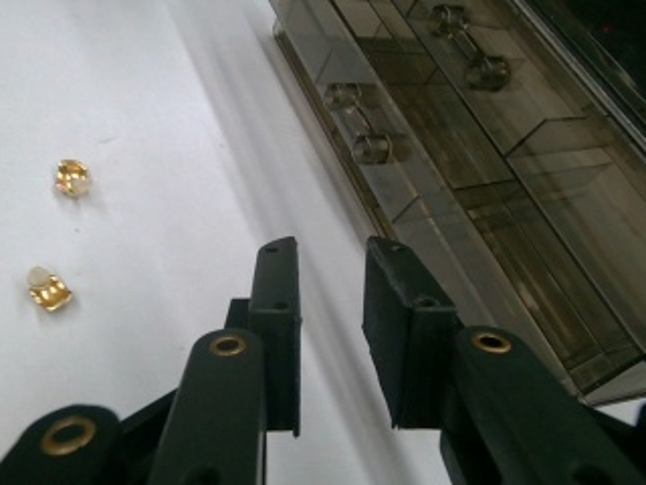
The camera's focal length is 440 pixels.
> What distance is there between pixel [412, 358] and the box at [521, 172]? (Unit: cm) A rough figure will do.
approx. 10cm
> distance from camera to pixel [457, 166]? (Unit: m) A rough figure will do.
approx. 0.17m
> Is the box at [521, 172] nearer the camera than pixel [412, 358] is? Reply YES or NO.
NO
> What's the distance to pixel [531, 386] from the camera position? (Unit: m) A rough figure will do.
approx. 0.06m
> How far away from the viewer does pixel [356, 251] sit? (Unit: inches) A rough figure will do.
approx. 8in
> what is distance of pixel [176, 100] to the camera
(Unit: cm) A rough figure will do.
approx. 20cm
